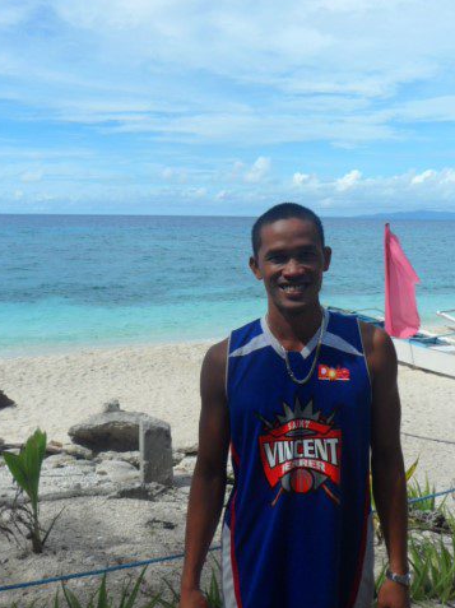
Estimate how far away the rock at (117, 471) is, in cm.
618.9
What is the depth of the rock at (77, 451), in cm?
698.4
